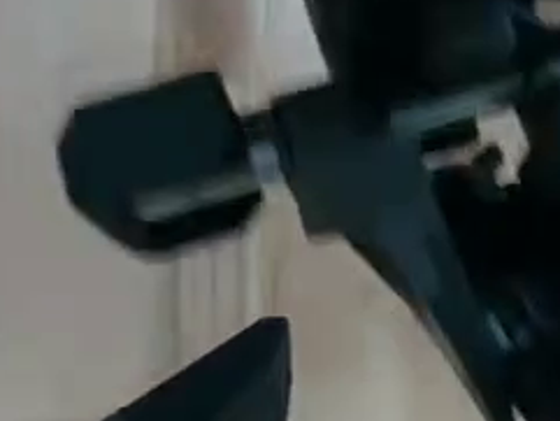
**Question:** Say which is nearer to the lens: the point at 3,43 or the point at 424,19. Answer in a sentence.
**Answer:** The point at 424,19 is closer.

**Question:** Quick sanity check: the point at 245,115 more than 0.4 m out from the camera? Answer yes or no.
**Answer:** no

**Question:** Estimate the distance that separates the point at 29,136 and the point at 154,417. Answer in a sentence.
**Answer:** My estimate is 0.296 m.

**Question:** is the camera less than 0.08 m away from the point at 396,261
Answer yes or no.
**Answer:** no

